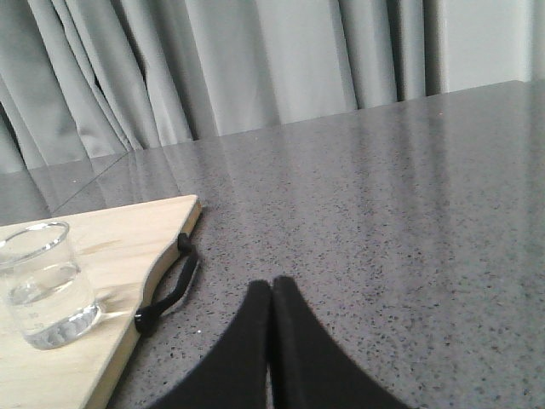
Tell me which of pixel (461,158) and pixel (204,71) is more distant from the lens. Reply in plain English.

Pixel (204,71), I'd say.

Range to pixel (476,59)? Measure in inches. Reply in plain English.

That's 26.3 inches.

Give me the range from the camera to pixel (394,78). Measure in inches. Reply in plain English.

Close to 27.8 inches.

